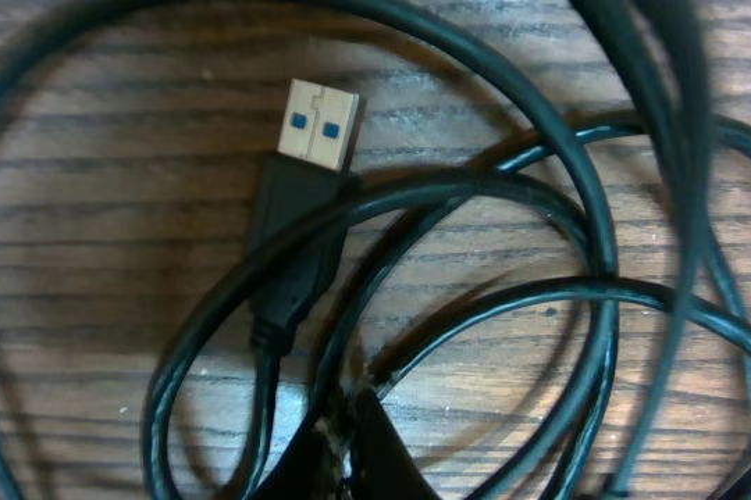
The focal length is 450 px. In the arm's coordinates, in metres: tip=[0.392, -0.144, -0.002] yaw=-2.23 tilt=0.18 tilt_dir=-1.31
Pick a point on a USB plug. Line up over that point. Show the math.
USB plug: pixel (306, 179)
Where the gripper would land: (346, 396)
Error right in the picture ≈ -0.007 m
Error up in the picture ≈ 0.049 m
Picture right, in the arm's axes = (cos(yaw), sin(yaw)) = (cos(-2.23), sin(-2.23)) = (-0.612, -0.790)
Picture up, in the arm's axes = (-sin(yaw), cos(yaw)) = (0.790, -0.612)
Move = error right * picture right + error up * picture up = -0.007 * (-0.612, -0.790) + 0.049 * (0.790, -0.612) = (0.043, -0.024) m
New position = tip + move = (0.392, -0.144) + (0.043, -0.024) = (0.435, -0.168) m
Distance to move = sqrt(0.043^2 + (-0.024)^2) = 0.049 m
Lined up to begin with (within 0.02 m)? 0.049 >= 0.02, so no
